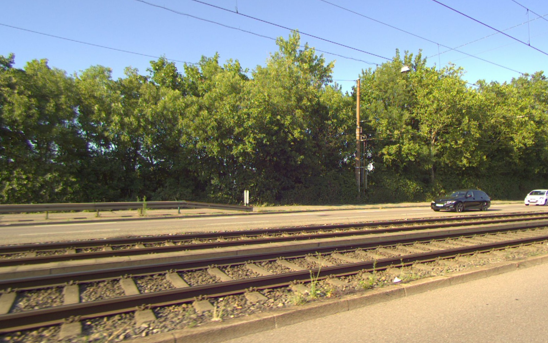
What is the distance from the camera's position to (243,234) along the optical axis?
30.5 ft

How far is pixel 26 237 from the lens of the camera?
9.47 metres

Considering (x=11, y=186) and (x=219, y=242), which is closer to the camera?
(x=219, y=242)

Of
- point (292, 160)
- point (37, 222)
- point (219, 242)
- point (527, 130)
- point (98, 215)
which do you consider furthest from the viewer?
point (527, 130)

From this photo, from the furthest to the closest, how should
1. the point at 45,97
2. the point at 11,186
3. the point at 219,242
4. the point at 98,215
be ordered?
the point at 45,97 > the point at 11,186 > the point at 98,215 > the point at 219,242

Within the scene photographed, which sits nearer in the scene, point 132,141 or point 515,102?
point 132,141

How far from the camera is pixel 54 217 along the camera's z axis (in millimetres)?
15227

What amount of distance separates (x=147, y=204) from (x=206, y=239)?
10.2 metres

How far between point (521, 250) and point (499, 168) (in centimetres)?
4623

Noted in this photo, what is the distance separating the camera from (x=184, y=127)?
76.2 ft

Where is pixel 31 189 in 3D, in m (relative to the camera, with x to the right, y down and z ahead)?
(-12.75, 0.94, 18.32)

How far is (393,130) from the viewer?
1401 inches

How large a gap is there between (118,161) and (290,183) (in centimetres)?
1536

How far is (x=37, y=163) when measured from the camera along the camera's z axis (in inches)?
775

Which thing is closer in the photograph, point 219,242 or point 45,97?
point 219,242

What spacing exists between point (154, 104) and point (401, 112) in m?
26.3

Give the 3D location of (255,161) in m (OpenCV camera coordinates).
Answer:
(-1.41, -0.71, 26.18)

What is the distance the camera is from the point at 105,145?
24.8 m

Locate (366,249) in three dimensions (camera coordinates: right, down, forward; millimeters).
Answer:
(2056, 1664, 7414)

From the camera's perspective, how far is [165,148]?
77.7 feet

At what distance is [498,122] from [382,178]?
2297cm

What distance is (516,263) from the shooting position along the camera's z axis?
6.00 m

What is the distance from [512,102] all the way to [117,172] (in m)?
45.1
